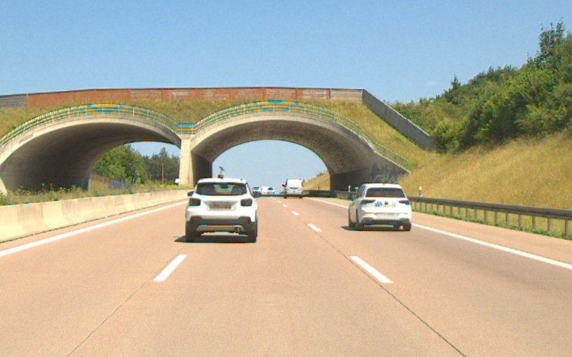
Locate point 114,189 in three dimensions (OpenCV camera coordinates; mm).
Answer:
(-8516, 513, 56056)

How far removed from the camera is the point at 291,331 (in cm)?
1130

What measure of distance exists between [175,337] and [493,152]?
231ft

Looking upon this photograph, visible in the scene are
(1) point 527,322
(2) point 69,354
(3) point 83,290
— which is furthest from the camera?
(3) point 83,290

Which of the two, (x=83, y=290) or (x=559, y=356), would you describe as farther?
(x=83, y=290)

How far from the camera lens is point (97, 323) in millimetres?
11768

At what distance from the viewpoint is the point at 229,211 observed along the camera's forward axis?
25.7 m

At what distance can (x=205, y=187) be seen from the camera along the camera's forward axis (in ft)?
84.7

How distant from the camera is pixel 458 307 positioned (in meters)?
13.6

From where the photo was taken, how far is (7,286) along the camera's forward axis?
15703 millimetres

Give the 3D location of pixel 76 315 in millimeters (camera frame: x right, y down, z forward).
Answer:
(-2300, 1438, 12448)

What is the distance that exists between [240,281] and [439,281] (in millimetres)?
3026

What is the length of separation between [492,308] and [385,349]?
3755 millimetres

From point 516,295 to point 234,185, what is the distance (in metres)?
11.5

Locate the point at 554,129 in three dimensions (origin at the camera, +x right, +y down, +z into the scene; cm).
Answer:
(1743, -302, 7345)

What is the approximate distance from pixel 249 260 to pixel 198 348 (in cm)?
1102

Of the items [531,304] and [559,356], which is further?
[531,304]

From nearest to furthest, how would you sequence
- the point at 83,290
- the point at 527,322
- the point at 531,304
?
1. the point at 527,322
2. the point at 531,304
3. the point at 83,290

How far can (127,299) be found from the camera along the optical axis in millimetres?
14037

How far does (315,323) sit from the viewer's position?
11.9m

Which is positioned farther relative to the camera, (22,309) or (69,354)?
(22,309)

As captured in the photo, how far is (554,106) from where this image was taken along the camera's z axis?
73.7 m

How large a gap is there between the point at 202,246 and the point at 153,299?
11.4m
